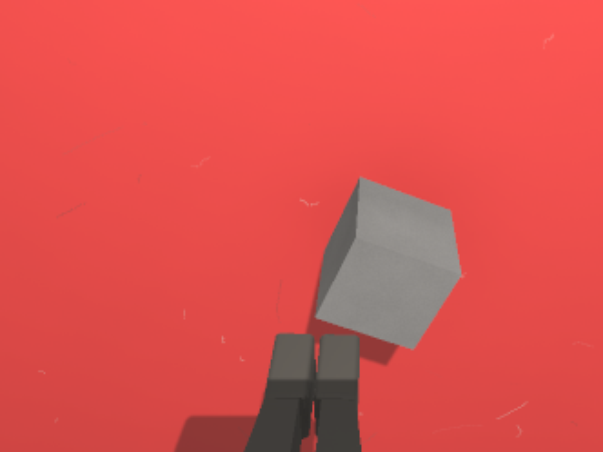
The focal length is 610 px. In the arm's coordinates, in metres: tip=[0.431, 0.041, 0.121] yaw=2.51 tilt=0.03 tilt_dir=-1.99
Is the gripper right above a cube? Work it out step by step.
Cube: at (387, 265)
Going straight down, the gripper lands at: (346, 126)
Offset right in the image ≈ 0.015 m
Offset up in the image ≈ -0.030 m
Image right, in the arm's axes = (cos(yaw), sin(yaw)) = (cos(2.51), sin(2.51)) = (-0.807, 0.590)
Image up, in the arm's axes = (-sin(yaw), cos(yaw)) = (-0.590, -0.807)
Move = offset right × image right + offset up × image up = 0.015 × (-0.807, 0.590) + (-0.030) × (-0.590, -0.807) = (0.006, 0.033) m
Goal = tip + move = (0.431, 0.041) + (0.006, 0.033) = (0.437, 0.074) m
Distance to move = √(0.006² + 0.033²) = 0.034 m
Lined up (within 0.02 m)? 0.034 ≥ 0.02, so no
